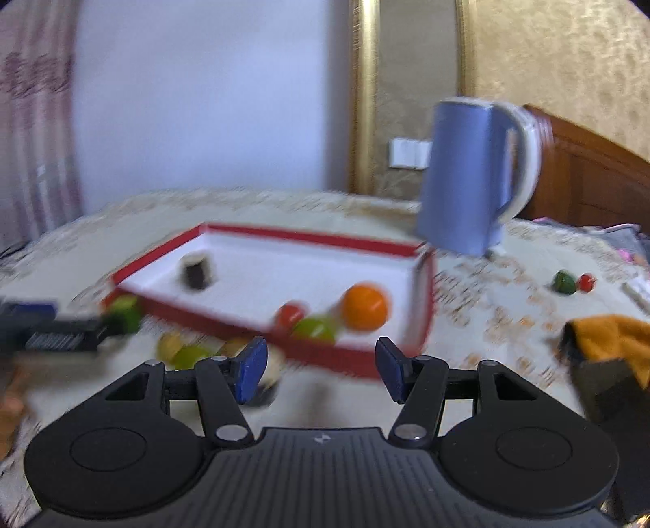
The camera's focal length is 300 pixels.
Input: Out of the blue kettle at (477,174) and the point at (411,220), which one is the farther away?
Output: The point at (411,220).
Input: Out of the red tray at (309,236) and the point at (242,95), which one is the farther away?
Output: The point at (242,95).
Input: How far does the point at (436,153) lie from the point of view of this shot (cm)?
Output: Approx. 41 cm.
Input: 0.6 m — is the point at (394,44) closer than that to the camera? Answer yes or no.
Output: No.
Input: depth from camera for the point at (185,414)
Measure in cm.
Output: Approx. 17 cm.
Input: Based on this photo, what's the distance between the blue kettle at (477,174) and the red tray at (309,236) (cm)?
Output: Approx. 25 cm.
